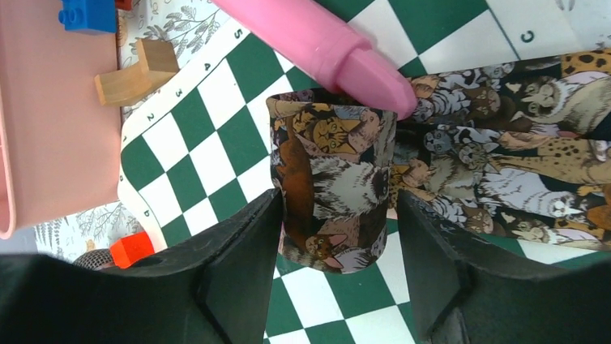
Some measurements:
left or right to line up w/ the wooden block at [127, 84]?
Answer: left
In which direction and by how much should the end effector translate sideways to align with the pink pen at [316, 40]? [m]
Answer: left 0.011 m
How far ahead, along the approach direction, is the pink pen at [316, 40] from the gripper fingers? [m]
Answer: 0.061 m
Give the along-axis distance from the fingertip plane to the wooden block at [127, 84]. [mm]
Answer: 137 mm
